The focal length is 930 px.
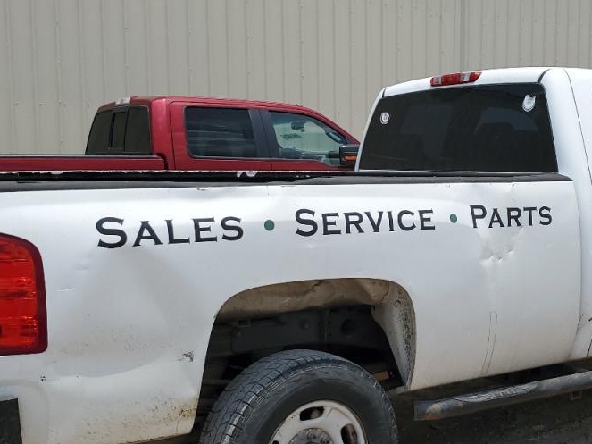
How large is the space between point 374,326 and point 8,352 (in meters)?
1.67

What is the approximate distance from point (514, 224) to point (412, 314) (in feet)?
2.13

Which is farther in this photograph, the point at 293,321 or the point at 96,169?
the point at 96,169

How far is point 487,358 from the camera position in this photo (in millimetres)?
4130

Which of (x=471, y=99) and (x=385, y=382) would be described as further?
(x=471, y=99)

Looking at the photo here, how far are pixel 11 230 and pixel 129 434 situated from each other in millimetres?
833

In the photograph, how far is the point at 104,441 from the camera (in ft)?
10.8

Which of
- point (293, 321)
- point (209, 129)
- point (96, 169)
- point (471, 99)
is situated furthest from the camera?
point (209, 129)

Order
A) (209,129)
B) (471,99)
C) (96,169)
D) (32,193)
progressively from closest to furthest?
(32,193) → (471,99) → (96,169) → (209,129)

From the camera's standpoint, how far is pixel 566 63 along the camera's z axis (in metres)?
15.7

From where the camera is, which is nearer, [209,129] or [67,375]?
[67,375]

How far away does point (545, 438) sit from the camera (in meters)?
5.11

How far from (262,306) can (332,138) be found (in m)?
5.74

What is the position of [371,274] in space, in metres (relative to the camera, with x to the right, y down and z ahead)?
(0.30, 0.21, 3.74)

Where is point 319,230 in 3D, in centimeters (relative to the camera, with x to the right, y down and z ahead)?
(9, 3, 363)

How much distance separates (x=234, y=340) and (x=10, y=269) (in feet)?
3.34

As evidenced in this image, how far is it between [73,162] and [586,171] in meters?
3.63

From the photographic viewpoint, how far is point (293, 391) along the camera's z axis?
11.6 feet

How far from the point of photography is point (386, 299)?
399 cm

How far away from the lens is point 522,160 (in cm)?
472

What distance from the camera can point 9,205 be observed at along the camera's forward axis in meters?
3.13

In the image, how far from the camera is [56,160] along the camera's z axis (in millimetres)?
6701

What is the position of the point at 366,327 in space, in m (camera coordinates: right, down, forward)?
(0.32, 0.47, 4.16)
